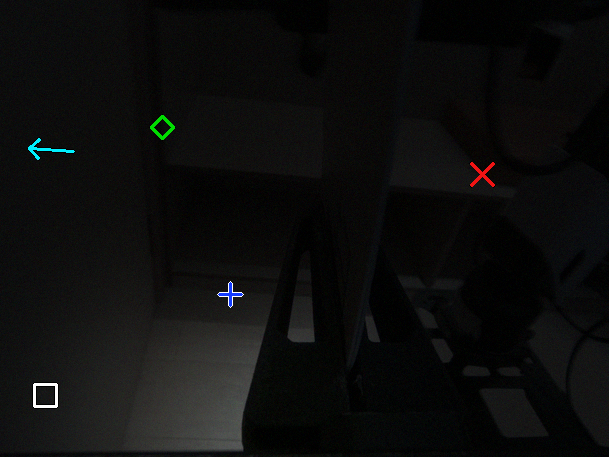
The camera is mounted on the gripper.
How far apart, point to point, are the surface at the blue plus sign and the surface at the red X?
About 0.779 meters

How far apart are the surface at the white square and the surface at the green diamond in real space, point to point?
About 0.586 meters

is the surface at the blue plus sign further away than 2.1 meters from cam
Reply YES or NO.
NO

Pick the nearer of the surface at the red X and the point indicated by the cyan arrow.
The point indicated by the cyan arrow

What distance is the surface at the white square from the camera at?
About 0.460 meters

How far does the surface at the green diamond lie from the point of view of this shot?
About 0.880 meters

